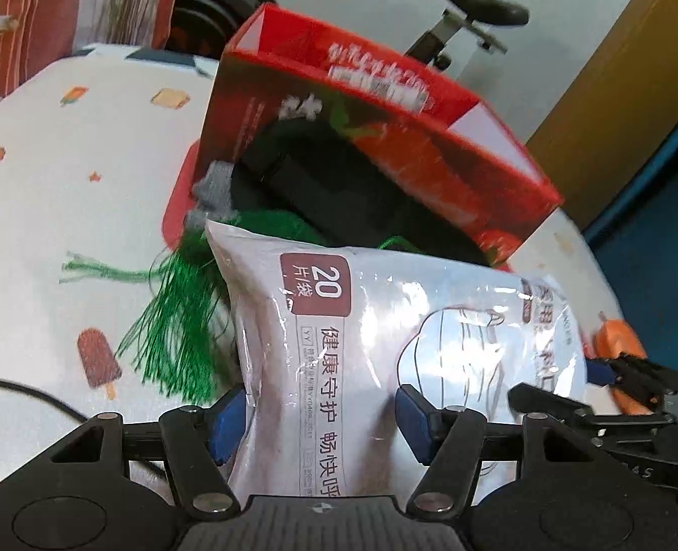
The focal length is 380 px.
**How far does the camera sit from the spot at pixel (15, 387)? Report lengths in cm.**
13.0 cm

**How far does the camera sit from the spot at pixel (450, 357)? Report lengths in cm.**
14.6 cm

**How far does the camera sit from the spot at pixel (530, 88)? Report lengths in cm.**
74.8 cm

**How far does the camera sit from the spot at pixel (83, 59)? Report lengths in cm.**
33.4 cm

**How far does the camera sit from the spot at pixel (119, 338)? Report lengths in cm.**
17.6 cm

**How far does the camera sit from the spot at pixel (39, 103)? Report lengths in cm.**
25.6 cm

